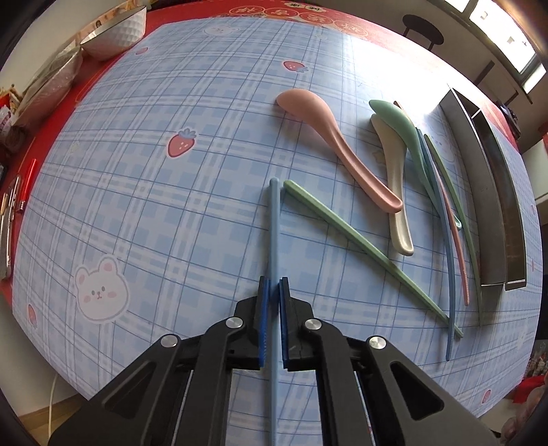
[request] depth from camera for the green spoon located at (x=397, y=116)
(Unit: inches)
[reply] 6 in
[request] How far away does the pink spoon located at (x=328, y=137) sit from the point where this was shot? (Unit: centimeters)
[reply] 15 cm
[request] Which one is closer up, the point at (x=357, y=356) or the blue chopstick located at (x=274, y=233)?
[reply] The point at (x=357, y=356)
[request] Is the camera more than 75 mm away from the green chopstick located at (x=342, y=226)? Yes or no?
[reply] Yes
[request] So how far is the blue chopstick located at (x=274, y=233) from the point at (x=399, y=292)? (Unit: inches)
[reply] 4 in
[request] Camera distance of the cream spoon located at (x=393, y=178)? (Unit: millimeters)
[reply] 149 mm
